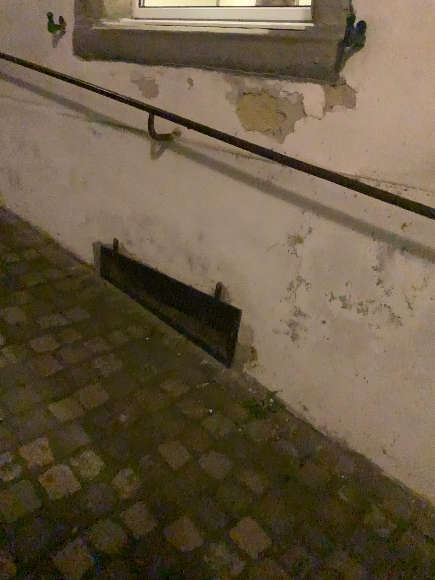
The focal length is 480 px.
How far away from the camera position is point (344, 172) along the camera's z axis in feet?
4.35

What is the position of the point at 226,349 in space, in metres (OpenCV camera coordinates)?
(0.04, 0.26, 1.91)

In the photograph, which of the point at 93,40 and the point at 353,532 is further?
the point at 93,40

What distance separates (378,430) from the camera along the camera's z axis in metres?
1.45

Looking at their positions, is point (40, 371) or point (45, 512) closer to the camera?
point (45, 512)

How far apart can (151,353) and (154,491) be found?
1.91 feet

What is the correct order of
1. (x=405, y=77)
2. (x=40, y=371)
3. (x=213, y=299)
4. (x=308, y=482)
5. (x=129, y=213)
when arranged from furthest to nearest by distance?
(x=129, y=213)
(x=213, y=299)
(x=40, y=371)
(x=308, y=482)
(x=405, y=77)

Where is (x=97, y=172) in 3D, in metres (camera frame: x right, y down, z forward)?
(-0.50, -0.46, 2.01)

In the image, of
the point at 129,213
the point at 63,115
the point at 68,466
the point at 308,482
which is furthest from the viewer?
the point at 63,115

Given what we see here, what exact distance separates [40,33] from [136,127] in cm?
71

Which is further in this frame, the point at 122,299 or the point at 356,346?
the point at 122,299

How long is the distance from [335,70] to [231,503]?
3.88 ft

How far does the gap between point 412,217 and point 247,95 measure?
626mm

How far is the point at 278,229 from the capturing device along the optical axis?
4.90ft

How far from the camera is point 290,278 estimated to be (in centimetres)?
152

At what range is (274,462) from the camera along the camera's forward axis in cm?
144

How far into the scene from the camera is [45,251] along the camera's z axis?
2.28m

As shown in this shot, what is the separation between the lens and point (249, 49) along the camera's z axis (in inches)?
55.0

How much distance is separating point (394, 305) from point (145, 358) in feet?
2.90

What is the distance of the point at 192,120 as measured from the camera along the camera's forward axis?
1617 millimetres

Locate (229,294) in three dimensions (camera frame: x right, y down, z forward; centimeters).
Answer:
(4, 4, 170)

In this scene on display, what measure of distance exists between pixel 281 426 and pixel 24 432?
2.57 ft

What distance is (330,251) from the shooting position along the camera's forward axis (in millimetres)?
1402
